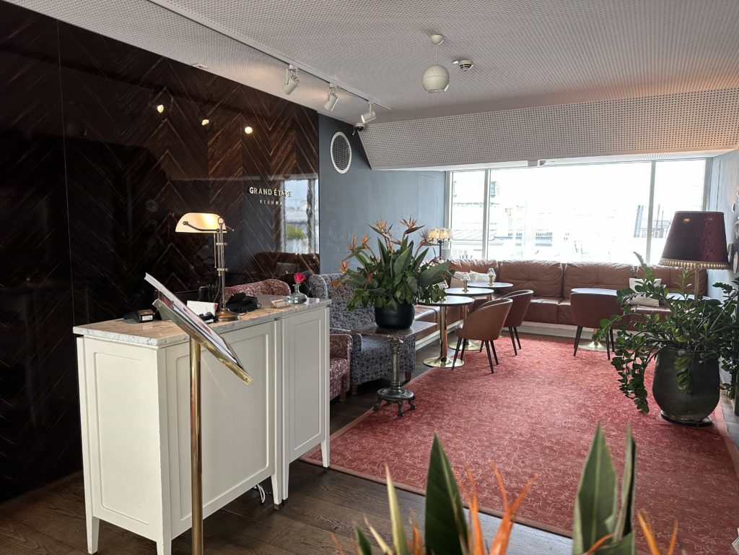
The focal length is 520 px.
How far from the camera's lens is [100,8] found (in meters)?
2.95

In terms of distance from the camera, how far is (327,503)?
2.79m

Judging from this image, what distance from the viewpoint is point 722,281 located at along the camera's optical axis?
208 inches

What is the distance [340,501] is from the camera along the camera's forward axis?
280cm

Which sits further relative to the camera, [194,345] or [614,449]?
[614,449]

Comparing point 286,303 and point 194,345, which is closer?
point 194,345

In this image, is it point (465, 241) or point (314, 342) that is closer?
point (314, 342)

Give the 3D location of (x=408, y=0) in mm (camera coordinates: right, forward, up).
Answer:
(218, 2863, 1535)

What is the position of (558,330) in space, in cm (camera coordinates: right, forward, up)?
(263, 716, -74)

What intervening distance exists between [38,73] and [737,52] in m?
4.60

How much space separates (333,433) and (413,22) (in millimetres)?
2806

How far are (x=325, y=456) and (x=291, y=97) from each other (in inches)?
135

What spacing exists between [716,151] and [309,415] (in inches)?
185

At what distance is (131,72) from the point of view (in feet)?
11.7

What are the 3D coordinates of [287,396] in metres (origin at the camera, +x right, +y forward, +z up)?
(-0.44, 2.77, -0.64)

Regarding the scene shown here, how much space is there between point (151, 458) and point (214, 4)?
243cm

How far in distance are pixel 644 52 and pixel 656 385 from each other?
245cm

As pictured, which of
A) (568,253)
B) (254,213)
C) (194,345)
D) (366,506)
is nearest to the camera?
(194,345)

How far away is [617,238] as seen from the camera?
308 inches

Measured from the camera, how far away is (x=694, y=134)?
4918mm

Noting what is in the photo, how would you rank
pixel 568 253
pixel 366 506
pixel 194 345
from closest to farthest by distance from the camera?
pixel 194 345 < pixel 366 506 < pixel 568 253

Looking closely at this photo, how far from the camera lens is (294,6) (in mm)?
2961

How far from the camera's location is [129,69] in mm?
3561
